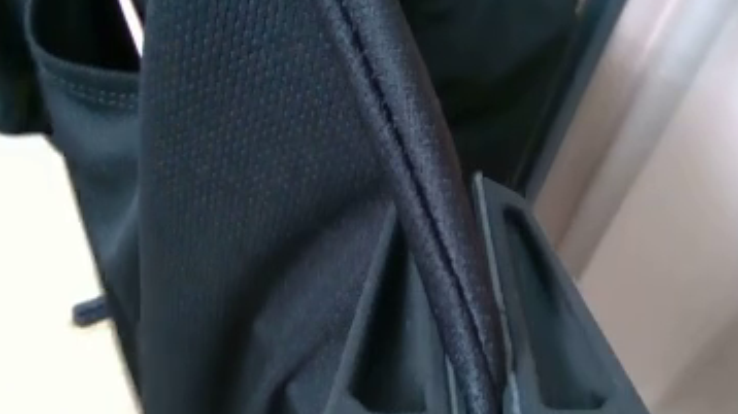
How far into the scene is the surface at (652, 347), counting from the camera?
Approx. 0.67 metres
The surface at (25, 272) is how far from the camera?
Approx. 1.35 metres
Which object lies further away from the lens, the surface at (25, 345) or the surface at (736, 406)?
The surface at (25, 345)
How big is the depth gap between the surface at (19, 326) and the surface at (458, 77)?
Approx. 0.73 metres
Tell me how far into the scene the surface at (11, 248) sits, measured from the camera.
Approx. 1.38 metres
